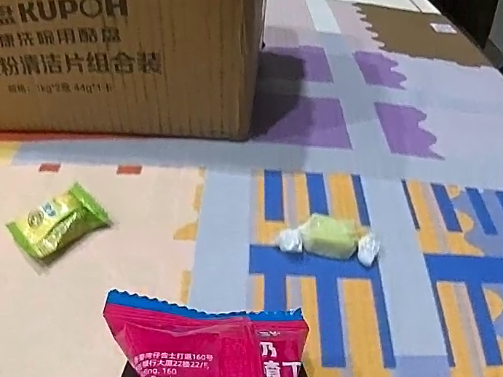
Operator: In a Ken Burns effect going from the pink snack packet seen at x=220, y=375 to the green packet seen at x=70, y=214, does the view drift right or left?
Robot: left
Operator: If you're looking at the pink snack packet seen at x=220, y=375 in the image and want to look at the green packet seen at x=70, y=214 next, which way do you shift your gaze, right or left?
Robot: left
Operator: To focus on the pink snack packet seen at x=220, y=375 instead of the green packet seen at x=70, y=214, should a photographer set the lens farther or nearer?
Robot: nearer
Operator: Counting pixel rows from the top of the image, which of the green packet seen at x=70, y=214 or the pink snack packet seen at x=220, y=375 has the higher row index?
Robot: the pink snack packet
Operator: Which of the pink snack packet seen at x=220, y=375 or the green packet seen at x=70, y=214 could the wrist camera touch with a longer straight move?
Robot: the green packet
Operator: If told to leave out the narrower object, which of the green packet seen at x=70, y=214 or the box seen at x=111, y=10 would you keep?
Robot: the box
